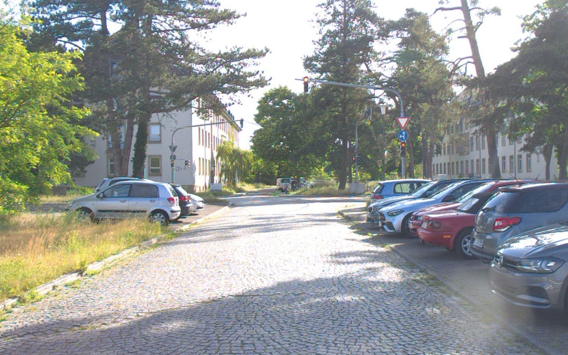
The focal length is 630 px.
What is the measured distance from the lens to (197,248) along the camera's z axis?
47.9 ft

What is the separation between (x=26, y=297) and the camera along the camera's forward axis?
8.69m

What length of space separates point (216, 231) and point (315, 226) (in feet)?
11.2

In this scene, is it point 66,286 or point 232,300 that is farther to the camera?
point 66,286

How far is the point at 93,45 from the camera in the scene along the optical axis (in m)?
36.4

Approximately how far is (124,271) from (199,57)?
1397 inches

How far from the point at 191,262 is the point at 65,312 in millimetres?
4285

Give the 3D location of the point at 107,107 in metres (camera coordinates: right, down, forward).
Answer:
(-11.69, -4.43, 42.07)

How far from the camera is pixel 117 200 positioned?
21.2 m

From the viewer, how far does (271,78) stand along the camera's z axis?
40.8m

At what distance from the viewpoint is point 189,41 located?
4528 cm

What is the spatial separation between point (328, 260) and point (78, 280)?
450 cm

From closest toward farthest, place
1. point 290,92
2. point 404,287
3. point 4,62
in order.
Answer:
point 404,287 < point 4,62 < point 290,92

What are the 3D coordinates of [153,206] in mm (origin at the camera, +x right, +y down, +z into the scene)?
(-4382, 935, 21225)

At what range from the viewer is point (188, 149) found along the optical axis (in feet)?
231

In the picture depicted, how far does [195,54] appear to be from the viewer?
4028cm

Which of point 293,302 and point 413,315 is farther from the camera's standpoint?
point 293,302

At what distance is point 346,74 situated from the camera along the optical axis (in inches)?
2430

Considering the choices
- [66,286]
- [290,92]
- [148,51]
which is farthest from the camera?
[290,92]

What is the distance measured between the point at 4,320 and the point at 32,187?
12464 mm

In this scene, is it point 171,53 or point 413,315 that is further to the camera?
point 171,53

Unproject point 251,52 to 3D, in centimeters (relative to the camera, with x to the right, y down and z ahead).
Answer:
(-216, -798, 4218)

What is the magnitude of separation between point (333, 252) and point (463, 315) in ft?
20.0
